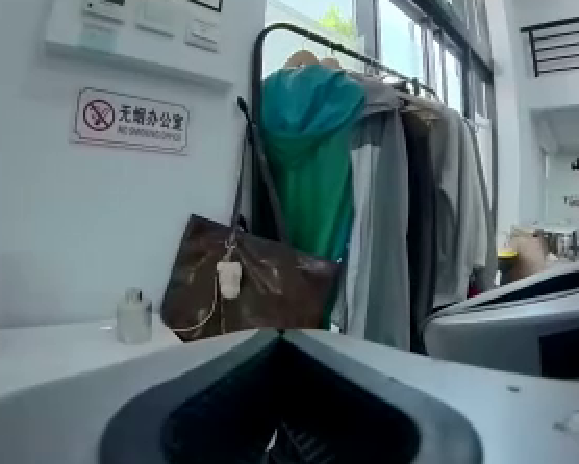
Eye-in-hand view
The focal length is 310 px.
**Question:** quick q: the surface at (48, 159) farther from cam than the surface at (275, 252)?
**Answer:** No

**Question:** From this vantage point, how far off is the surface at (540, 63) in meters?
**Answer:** Approximately 3.5 m

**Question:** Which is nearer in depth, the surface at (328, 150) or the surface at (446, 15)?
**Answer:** The surface at (328, 150)

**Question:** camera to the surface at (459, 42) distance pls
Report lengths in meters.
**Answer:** Approximately 2.4 m

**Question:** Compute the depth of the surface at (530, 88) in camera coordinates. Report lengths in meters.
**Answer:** Approximately 3.5 m

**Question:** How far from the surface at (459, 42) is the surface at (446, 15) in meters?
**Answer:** Approximately 0.4 m

